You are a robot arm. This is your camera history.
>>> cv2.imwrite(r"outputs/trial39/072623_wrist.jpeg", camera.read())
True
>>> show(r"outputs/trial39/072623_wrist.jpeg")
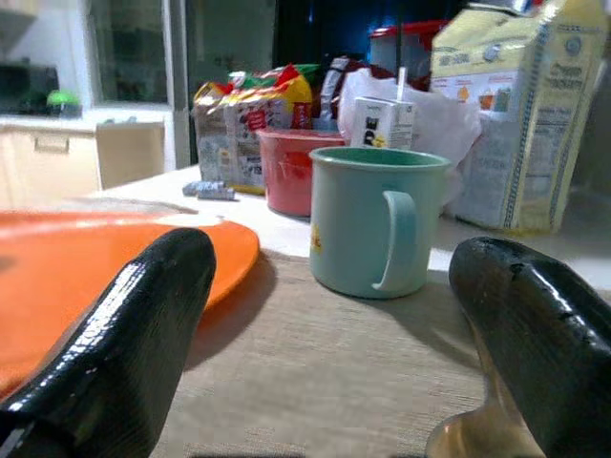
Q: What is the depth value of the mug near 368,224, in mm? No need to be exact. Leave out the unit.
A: 210
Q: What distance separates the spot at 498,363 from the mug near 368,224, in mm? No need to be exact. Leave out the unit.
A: 130
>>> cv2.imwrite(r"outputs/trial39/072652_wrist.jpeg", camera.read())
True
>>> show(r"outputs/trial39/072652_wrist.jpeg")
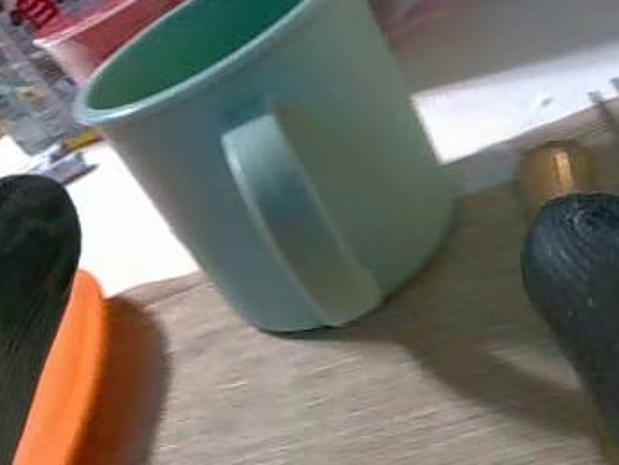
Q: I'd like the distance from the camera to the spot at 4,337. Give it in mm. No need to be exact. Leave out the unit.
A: 76
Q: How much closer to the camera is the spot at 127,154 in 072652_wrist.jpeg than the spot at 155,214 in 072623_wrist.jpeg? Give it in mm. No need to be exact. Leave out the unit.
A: 191
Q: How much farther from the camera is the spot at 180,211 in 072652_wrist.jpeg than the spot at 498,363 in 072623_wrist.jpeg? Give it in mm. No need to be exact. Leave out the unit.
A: 99
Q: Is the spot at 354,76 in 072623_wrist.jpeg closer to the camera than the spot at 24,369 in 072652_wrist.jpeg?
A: no
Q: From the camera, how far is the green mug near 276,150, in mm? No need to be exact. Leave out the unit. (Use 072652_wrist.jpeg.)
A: 145
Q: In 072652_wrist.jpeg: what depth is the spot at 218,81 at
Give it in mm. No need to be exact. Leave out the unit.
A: 152
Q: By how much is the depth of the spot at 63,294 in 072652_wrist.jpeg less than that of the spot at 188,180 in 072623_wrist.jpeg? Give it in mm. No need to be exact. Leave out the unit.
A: 472
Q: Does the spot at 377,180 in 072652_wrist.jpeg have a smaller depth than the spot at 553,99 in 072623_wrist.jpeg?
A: yes
